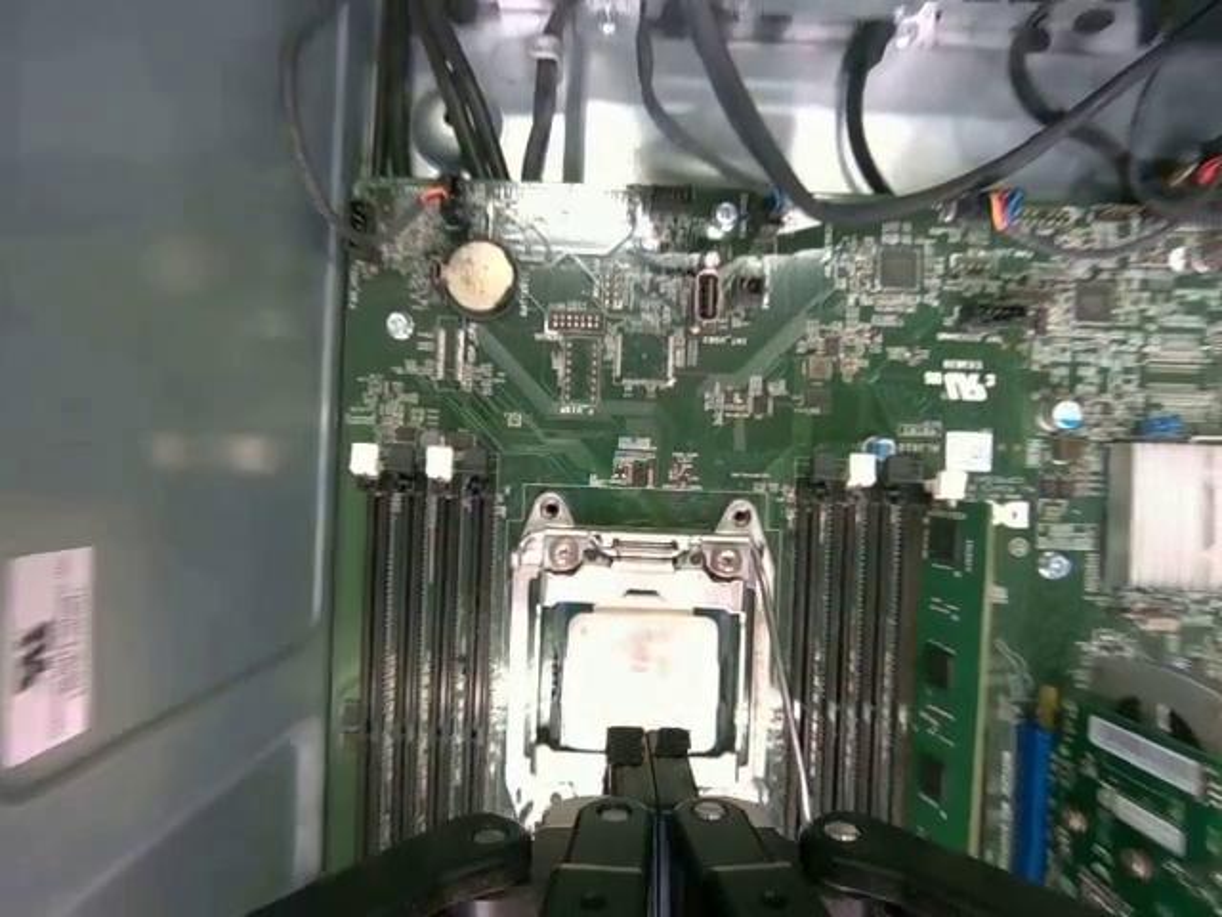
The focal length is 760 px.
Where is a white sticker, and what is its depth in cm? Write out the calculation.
Position in the image: (48, 587)
Edges: (46, 750), (49, 553)
Size in pixels = √((49 - 46)² + (750 - 553)²) = 197 px
Real size ≈ 3.0 cm
Distance = focal length · real size / size in pixels = 760 · 3.0 / 197 = 11.6 cm
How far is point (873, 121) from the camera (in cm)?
23.4
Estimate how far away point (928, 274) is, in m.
0.22
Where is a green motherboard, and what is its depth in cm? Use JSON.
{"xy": [867, 440], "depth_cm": 22.2}
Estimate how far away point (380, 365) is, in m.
0.22
